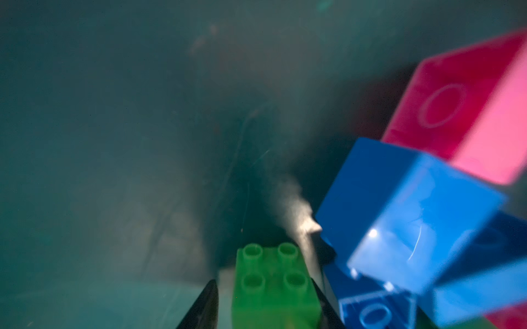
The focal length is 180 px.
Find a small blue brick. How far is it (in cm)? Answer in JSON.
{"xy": [403, 208], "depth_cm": 5.5}
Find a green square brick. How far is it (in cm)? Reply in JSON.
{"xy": [275, 300], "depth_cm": 6.8}
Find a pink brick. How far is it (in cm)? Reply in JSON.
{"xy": [460, 118], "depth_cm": 5.3}
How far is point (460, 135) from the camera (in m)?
0.05
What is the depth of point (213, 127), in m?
0.07
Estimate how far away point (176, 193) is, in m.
0.08
